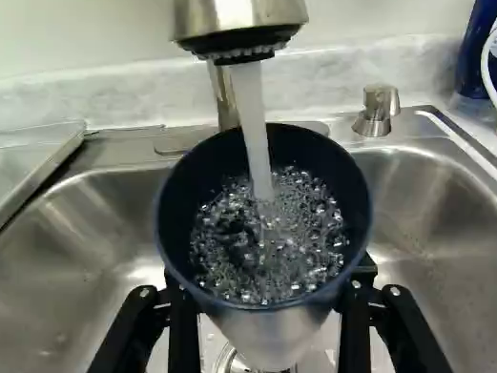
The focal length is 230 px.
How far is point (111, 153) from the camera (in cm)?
33.8
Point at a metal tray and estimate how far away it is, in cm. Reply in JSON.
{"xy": [37, 153], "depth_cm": 35.2}
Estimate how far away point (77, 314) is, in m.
0.307
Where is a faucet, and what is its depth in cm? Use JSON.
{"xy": [238, 8], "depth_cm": 6.9}
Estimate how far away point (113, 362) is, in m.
0.086
